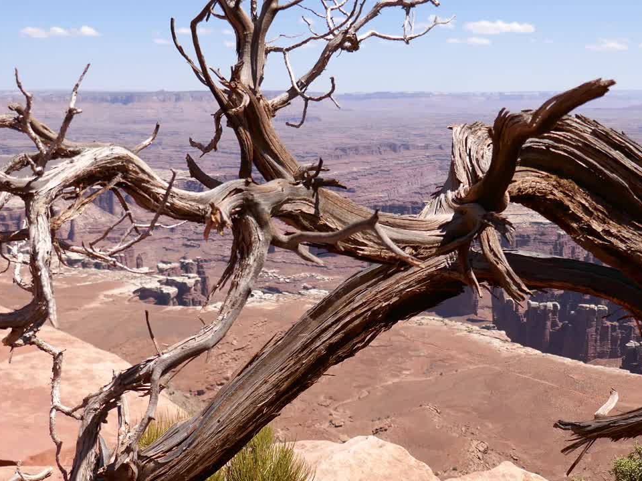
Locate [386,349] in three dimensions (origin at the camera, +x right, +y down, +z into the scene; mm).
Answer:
(5488, 9133, 55532)

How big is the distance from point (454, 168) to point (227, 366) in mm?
39005

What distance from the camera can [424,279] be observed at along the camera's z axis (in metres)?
3.05

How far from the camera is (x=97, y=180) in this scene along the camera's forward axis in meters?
2.74

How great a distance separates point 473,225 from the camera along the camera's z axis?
3.03 m

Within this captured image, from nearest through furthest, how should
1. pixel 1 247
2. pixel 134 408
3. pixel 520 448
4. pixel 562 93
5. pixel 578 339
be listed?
1. pixel 562 93
2. pixel 1 247
3. pixel 134 408
4. pixel 520 448
5. pixel 578 339

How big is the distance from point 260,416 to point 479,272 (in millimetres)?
1182

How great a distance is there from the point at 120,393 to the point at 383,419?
35.6 m

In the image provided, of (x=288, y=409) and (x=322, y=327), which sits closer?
(x=322, y=327)

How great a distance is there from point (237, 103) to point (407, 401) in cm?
4113

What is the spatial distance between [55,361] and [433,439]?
31.6 m

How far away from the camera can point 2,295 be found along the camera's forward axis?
239 feet

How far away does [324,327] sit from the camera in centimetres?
298

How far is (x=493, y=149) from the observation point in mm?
2888

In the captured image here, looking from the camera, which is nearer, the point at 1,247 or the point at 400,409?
the point at 1,247

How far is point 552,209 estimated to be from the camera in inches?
129

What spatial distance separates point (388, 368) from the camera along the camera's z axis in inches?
1998

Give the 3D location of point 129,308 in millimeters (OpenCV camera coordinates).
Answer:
(-19162, 6869, 67337)

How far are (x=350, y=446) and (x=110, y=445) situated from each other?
3.52 metres

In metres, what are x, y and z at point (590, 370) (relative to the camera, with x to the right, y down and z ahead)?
(18.40, 8.87, 44.46)

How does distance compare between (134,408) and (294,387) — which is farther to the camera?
(134,408)

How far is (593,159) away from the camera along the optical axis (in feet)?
10.1

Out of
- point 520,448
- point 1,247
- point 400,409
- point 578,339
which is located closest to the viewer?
point 1,247
